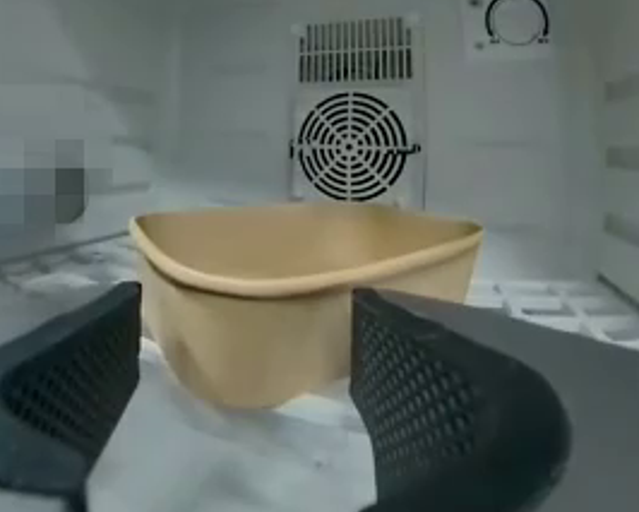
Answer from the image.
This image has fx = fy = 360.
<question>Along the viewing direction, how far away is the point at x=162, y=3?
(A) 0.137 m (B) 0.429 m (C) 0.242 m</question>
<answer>(C)</answer>
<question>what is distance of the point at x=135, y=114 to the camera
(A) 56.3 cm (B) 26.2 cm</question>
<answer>(B)</answer>
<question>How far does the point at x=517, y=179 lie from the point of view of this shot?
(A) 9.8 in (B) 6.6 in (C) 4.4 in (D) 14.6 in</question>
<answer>(A)</answer>
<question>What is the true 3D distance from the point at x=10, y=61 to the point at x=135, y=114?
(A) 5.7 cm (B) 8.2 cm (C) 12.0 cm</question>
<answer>(C)</answer>
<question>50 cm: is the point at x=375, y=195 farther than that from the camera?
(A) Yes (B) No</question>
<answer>(B)</answer>
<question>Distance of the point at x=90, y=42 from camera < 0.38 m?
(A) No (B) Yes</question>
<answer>(B)</answer>
